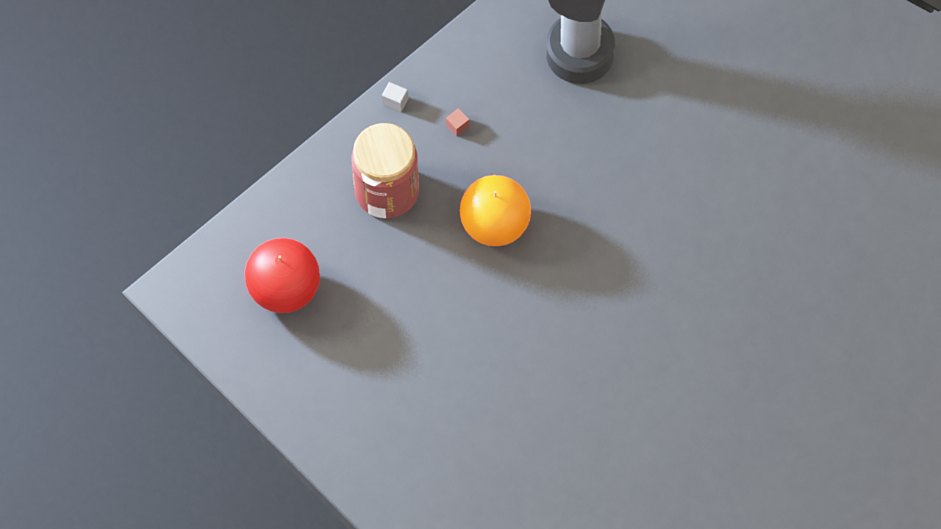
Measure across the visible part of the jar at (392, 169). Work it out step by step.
True span ≈ 7.0 cm
Edges: (353, 172), (418, 168)
Apparent span = √((418 − 353)² + (172 − 168)²) = 65 px
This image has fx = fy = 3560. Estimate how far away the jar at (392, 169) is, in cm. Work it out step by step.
Depth = focal length × true span / apparent span = 3560 × 7.0 / 65 = 383.4 cm
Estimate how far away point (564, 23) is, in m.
3.94
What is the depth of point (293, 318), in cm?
389.8
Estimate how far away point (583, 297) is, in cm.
390.6
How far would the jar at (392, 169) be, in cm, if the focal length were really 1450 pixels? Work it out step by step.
Depth = focal length × true span / apparent span = 1450 × 7.0 / 65 = 156.2 cm
